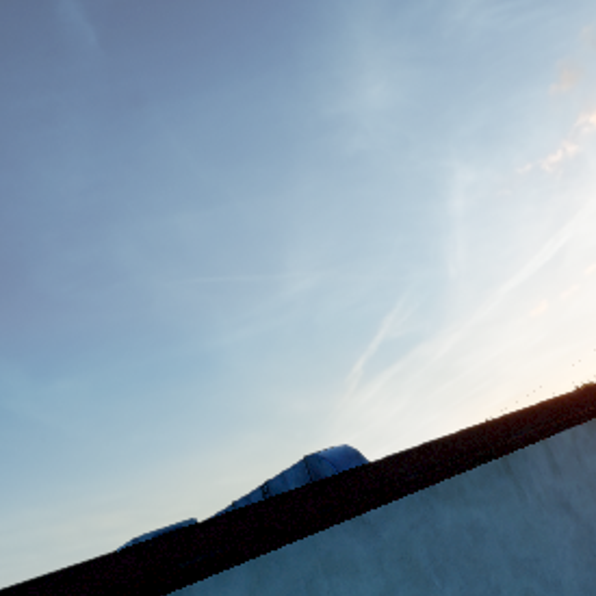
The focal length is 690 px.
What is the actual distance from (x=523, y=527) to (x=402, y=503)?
3.29ft

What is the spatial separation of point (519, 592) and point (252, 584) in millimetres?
1841

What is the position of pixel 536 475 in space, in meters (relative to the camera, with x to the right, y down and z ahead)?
(1.80, 1.33, 5.05)

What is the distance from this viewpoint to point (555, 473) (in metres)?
5.14

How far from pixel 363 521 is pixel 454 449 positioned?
32.7 inches

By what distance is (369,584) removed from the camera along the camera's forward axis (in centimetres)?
418

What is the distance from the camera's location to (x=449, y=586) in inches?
172

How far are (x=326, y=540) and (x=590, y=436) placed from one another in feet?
8.43

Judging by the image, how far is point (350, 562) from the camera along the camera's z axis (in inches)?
165

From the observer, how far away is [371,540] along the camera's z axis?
4.30 metres

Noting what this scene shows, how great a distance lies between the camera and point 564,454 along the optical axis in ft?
17.3

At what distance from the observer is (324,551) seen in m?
4.15

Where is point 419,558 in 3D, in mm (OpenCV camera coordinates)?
(795, 1596, 4378)

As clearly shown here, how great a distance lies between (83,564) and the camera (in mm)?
3572

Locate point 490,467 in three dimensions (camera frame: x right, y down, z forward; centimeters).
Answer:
(141, 121, 491)

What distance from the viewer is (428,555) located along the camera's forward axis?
4.41 m
